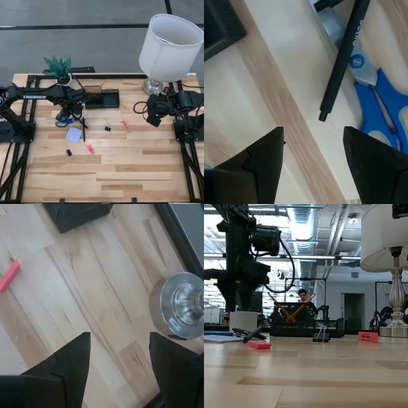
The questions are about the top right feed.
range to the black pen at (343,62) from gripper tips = 6.1 centimetres.
